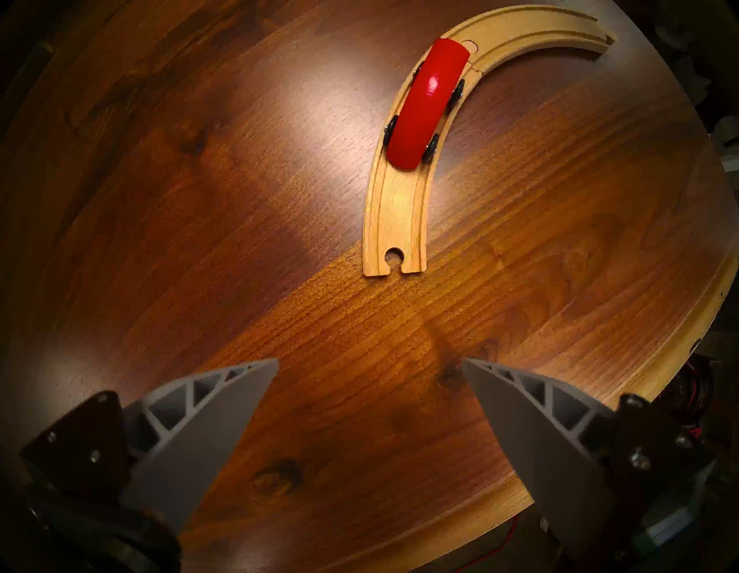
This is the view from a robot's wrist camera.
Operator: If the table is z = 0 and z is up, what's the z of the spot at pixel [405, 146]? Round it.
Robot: Its height is 1 in.
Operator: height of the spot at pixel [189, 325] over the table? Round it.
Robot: It's 0 in up.
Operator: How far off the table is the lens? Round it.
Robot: It's 7 in up.
